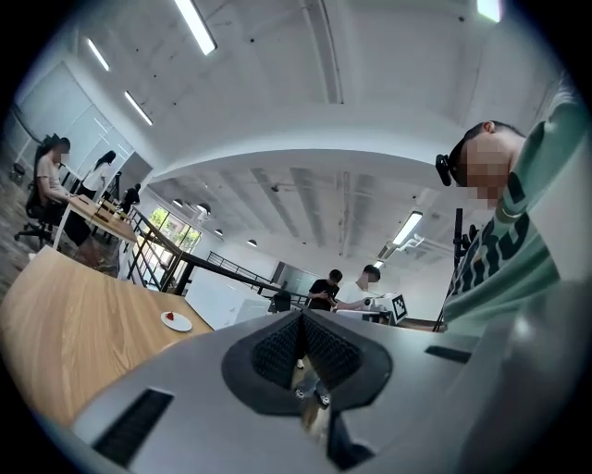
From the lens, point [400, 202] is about 8.1 feet away.
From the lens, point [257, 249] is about 24.5 feet away.
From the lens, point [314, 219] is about 16.3 feet away.
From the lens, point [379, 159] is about 2.8 feet away.
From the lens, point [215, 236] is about 26.5 feet away.
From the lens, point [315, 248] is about 22.5 feet away.
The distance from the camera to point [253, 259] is 24.0 feet.
